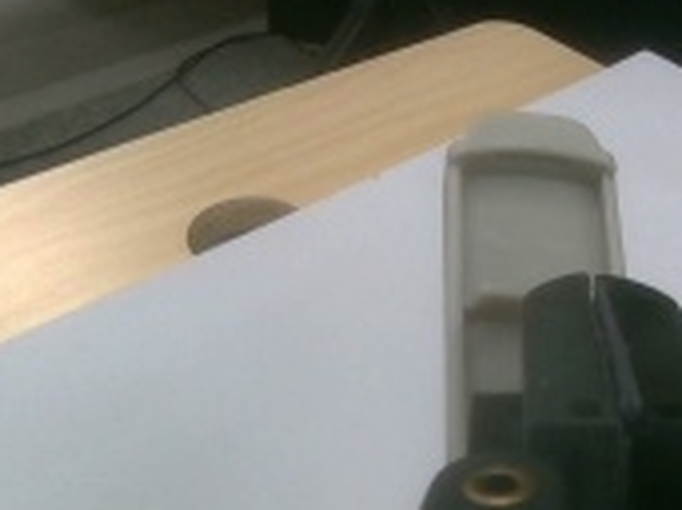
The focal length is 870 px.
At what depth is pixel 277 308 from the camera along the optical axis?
29.9 centimetres

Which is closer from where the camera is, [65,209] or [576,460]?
[576,460]

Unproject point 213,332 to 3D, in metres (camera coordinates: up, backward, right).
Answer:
(-0.025, -0.290, -0.039)

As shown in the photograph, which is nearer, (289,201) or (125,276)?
(125,276)

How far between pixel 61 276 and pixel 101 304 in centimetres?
5.0

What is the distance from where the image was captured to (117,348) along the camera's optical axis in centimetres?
28.4

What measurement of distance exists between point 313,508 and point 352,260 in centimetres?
10.5

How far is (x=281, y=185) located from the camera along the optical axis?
387 millimetres

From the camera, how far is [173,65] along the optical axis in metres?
1.763

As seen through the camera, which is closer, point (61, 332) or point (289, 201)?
point (61, 332)

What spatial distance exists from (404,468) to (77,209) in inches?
7.45

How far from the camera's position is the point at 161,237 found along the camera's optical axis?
36.0cm

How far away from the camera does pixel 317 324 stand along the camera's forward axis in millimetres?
294

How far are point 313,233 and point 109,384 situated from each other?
0.094 m

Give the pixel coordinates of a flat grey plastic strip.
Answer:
[524,225]

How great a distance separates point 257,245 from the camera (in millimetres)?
324

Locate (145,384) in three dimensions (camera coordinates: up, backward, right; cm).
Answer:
(-3.9, -27.3, -5.7)

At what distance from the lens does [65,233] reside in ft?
1.182
